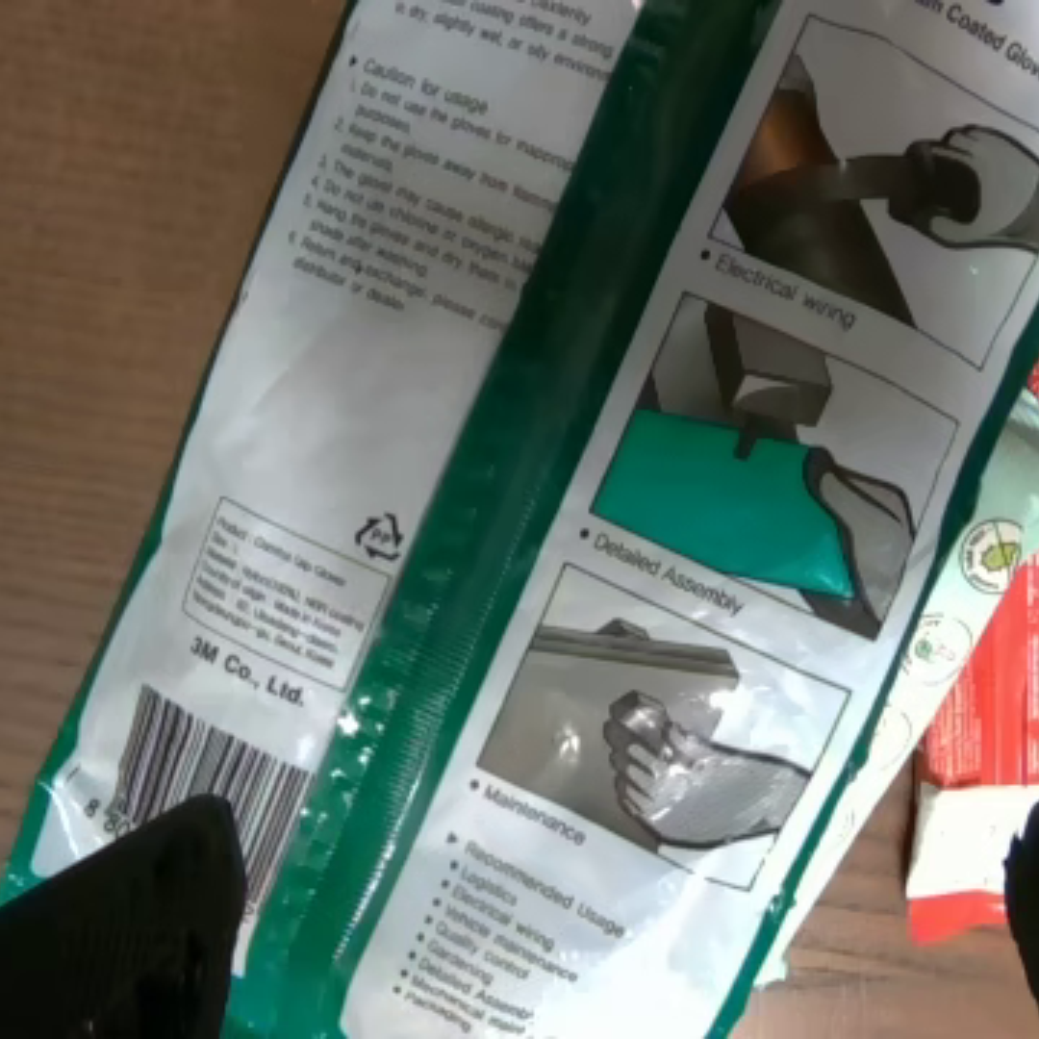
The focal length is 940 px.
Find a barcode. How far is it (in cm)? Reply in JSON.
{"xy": [186, 760], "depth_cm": 16.6}
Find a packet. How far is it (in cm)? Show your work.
Location: (500, 509)
Edges: (242, 287), (912, 606)
Size in the image = √((912 − 242)² + (606 − 287)²) = 742 px
Real size ≈ 12.6 cm
Depth = focal length × real size / size in the image = 940 × 12.6 / 742 = 16.0 cm
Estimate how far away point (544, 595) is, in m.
0.154
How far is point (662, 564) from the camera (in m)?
0.151
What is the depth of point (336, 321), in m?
0.158
